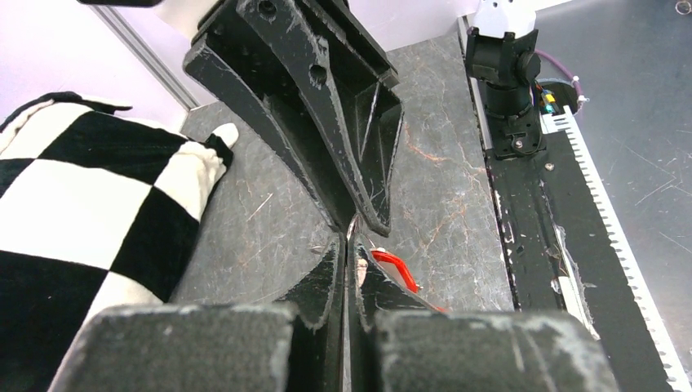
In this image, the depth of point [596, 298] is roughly 38 cm.
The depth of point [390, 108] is 20 cm.
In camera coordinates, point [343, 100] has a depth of 18 cm.
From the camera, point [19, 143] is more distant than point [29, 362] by 14 cm.
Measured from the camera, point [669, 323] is 34 cm away.
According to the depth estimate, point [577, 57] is 58 cm from the camera.
